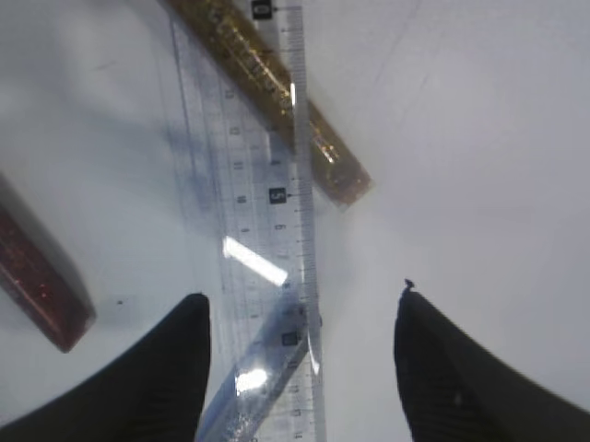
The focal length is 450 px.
depth of point (424, 111)
In inches, please. Digits only.
Answer: 5.4
Give me the depth of point (286, 17). In inches, please. Digits only.
Answer: 4.5
distance camera point (564, 40)
In inches, please. Digits only.
Answer: 5.3
Point (536, 238) from point (424, 111), distance, in inches? Digits only.
Answer: 2.4
